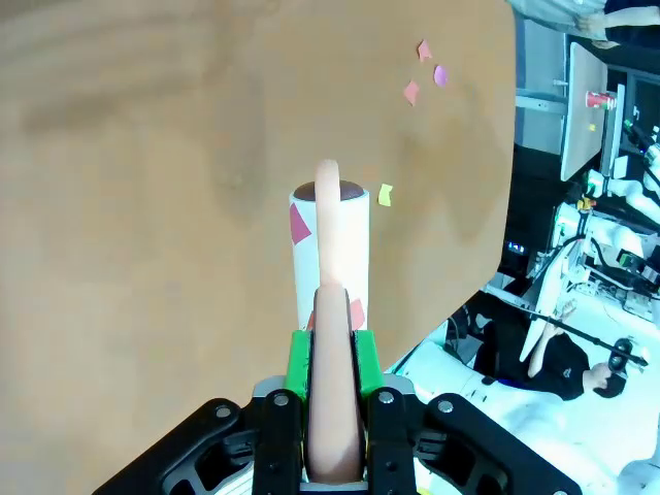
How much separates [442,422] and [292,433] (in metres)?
0.042

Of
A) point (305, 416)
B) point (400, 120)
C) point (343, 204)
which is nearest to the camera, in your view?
point (305, 416)

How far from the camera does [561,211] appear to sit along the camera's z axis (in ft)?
4.818

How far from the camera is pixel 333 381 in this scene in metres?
0.118

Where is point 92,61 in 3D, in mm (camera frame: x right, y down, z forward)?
(-159, -129, 193)

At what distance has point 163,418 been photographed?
1.057 feet

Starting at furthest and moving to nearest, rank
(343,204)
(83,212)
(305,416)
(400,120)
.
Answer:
1. (400,120)
2. (83,212)
3. (343,204)
4. (305,416)

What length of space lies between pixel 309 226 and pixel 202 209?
0.477ft

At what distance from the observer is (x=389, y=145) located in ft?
1.392

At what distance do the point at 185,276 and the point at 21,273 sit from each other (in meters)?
0.138

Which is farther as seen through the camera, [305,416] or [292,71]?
[292,71]

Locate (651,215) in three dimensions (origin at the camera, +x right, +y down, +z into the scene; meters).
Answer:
(1.967, -0.234, 1.666)

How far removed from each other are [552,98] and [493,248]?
75.57 inches

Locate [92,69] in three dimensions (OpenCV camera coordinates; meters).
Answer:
(-0.159, -0.124, 0.195)

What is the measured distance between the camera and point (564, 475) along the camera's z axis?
0.228 ft

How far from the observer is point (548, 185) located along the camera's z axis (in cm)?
152.6

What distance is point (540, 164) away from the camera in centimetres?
184.9

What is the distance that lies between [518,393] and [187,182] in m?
0.779

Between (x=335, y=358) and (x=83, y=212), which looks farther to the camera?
(x=83, y=212)

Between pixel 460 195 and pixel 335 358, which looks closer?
pixel 335 358

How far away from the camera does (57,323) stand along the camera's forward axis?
229mm

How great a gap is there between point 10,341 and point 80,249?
9.6 cm

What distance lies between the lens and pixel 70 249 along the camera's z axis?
0.225m
